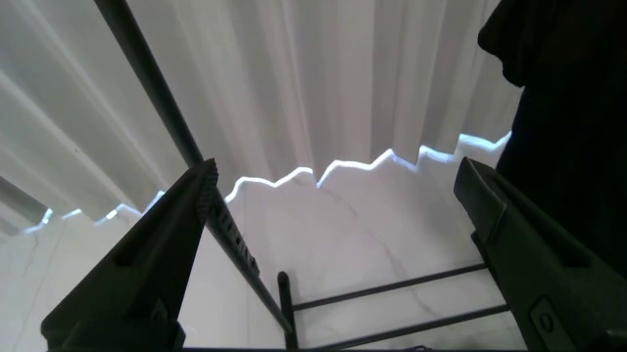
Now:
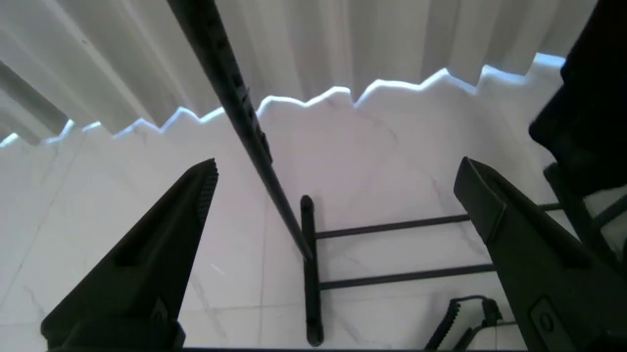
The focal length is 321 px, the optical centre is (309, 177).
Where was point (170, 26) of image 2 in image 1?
[156, 133]
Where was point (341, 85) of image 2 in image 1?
[304, 166]
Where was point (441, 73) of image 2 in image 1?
[387, 153]
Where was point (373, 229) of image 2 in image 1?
[341, 298]
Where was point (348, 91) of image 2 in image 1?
[311, 171]
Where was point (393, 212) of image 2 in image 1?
[356, 281]
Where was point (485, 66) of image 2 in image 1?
[422, 147]
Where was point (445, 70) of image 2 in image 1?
[390, 151]
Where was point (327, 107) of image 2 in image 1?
[294, 185]
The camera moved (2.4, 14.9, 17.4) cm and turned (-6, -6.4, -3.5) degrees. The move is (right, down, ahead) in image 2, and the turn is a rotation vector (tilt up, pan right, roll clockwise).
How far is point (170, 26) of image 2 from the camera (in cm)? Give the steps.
Match in image 1: (156, 133)
Lens distortion: small
With the camera's turn undone = (156, 133) rotated by (6, 6.4, 3.5) degrees = (199, 93)
Parallax in y = 93 − 26 = 67 px
Pixels from centre = 93 − 177 = -84 px
Depth = (focal length × move down − pixels from centre × move ahead) ÷ parallax = (321 × 14.9 − (-84) × 17.4) ÷ 67 = (4782.9 − (-1461.6)) ÷ 67 = 6244.5 ÷ 67 = 93.2 cm
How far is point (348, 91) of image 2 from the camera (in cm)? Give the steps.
Match in image 1: (311, 171)
Lens distortion: small
With the camera's turn undone = (311, 171) rotated by (6, 6.4, 3.5) degrees = (349, 138)
Parallax in y = 138 − 91 = 47 px
Pixels from centre = 138 − 177 = -39 px
Depth = (focal length × move down − pixels from centre × move ahead) ÷ parallax = (321 × 14.9 − (-39) × 17.4) ÷ 47 = (4782.9 − (-678.6)) ÷ 47 = 5461.5 ÷ 47 = 116.2 cm
